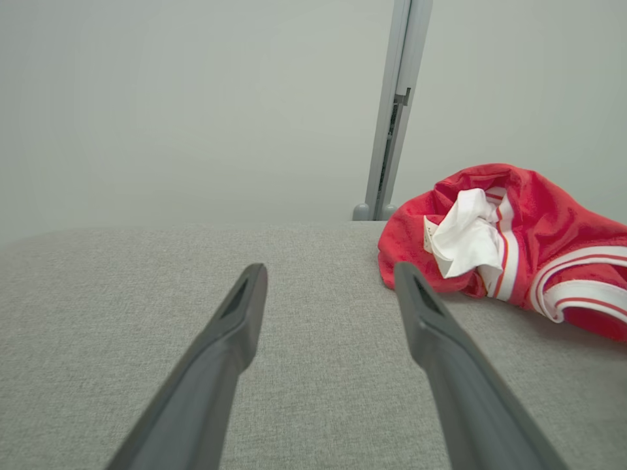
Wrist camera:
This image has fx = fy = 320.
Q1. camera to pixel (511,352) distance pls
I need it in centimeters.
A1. Pixel (511,352) sits about 23.3cm away.

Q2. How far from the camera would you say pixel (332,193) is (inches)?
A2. Depth: 30.2in.

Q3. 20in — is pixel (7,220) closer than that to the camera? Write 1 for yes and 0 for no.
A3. 0

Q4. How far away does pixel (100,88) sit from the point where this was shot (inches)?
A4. Close to 24.2in.

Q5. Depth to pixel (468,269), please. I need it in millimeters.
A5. Close to 255mm.

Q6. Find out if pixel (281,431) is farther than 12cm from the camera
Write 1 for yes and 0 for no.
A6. 1

